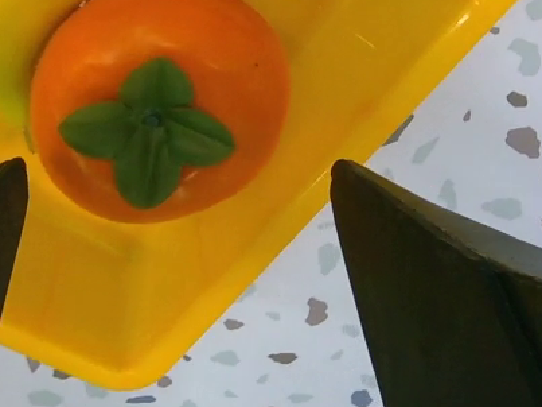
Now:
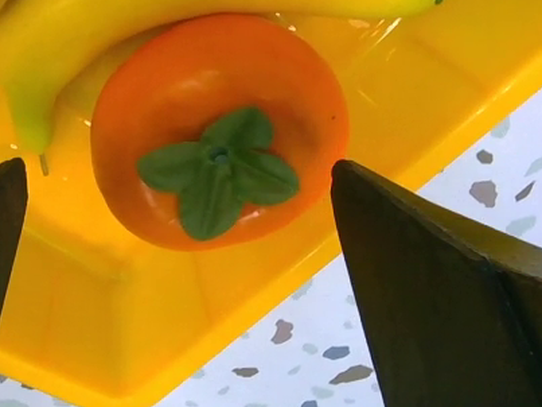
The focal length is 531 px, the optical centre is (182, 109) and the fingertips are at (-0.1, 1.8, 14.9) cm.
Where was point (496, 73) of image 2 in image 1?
out of view
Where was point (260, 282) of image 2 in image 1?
[248, 243]
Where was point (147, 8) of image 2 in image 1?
out of view
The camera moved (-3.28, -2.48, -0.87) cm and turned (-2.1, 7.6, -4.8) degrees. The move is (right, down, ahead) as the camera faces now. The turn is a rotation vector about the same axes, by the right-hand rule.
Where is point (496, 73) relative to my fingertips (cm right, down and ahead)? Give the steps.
Same point in image 1: out of view, so can't triangulate
Estimated depth ~ 16.0 cm
Right of the camera = (x - centre x) * depth / focal length = (496 - 182) * 16.0 / 531 = 9.5 cm
Down from the camera = (y - centre y) * depth / focal length = (73 - 109) * 16.0 / 531 = -1.1 cm
Offset = (right, down, depth) - fingertips = (9.5, -1.1, 16.0) - (-0.1, 1.8, 14.9) = (9.6, -2.9, 1.1) cm
If I closed now, would that point be between the fingertips? no
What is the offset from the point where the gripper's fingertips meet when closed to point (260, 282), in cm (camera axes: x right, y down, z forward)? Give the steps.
Same point in image 1: (248, 243)
Lens distortion: small
Corrected for the turn = (248, 243) rotated by (2.1, -7.6, 4.8) degrees = (167, 224)
Disparity in x = 167 - 260 = -93 px
Pixels from centre = 167 - 182 = -15 px
Depth = (focal length * move right - pixels from centre * move ahead) / disparity = (531 * (-3.28) - (-15) * (-0.87)) / (-93) = (-1741.68 - 13.05) / (-93) = -1754.73 / (-93) = 18.9 cm
Right of the camera = (x - centre x) * depth / focal length = (260 - 182) * 18.9 / 531 = 2.8 cm
Down from the camera = (y - centre y) * depth / focal length = (282 - 109) * 18.9 / 531 = 6.2 cm
Offset = (right, down, depth) - fingertips = (2.8, 6.2, 18.9) - (-0.1, 1.8, 14.9) = (2.9, 4.4, 4.0) cm
If I closed now, would that point be between the fingertips? no
